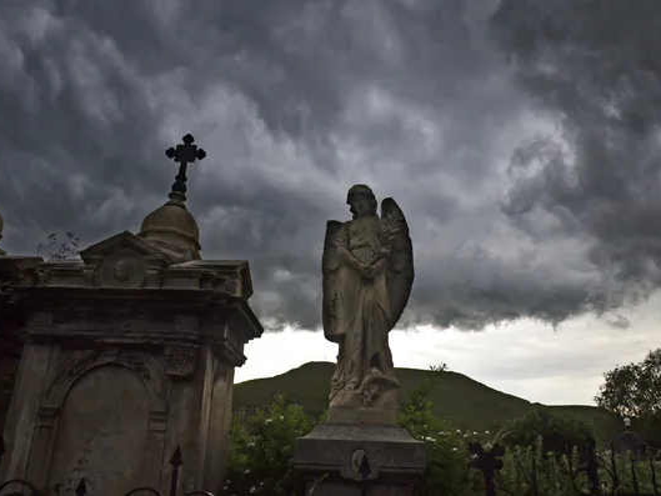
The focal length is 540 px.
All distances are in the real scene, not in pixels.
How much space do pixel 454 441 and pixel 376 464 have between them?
3.77 metres

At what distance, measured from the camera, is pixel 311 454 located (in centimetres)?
501

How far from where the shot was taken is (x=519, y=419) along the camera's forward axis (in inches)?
1316

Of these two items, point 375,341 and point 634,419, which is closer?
point 375,341

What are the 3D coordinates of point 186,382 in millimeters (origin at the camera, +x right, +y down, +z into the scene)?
(-1914, 1801, 7276)

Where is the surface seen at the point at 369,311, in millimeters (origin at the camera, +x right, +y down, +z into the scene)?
(429, 706, 6002)

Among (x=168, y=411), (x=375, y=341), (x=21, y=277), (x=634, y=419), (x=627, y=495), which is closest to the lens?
(x=627, y=495)

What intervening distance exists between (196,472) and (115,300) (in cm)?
262

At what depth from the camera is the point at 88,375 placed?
7583 millimetres

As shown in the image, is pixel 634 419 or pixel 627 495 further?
pixel 634 419

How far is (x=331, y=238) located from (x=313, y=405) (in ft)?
186

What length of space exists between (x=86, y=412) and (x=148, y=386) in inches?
36.1

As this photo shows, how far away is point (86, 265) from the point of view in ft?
26.4

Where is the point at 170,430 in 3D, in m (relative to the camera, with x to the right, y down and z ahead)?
(-2.06, 2.35, 7.04)

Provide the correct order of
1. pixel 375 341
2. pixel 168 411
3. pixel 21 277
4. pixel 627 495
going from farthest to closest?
pixel 21 277 → pixel 168 411 → pixel 375 341 → pixel 627 495

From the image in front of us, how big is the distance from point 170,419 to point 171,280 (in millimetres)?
1886

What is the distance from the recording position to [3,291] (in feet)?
27.5

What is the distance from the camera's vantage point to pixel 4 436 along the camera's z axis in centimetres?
739

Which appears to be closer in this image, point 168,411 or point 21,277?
point 168,411

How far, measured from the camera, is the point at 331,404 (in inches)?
225

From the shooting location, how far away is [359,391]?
570cm

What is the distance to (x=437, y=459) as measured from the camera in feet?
25.5

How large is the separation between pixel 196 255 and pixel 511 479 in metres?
6.14
